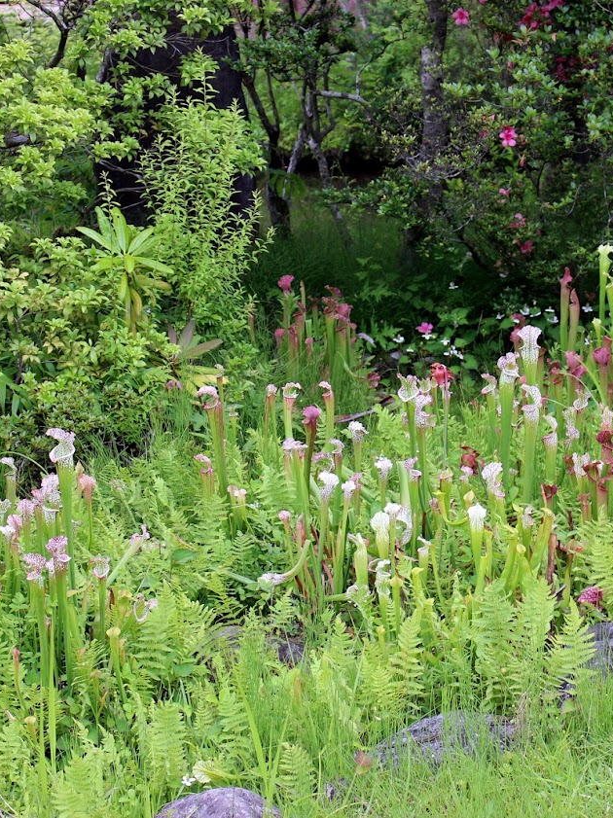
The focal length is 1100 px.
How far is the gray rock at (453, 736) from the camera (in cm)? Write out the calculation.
Opposite edges: (373, 754), (515, 720)
Real size ≈ 34.4 cm
Apparent size = √((515 - 373)² + (754 - 720)²) = 146 px
Depth = focal length · real size / apparent size = 1100 · 34.4 / 146 = 259.2 cm
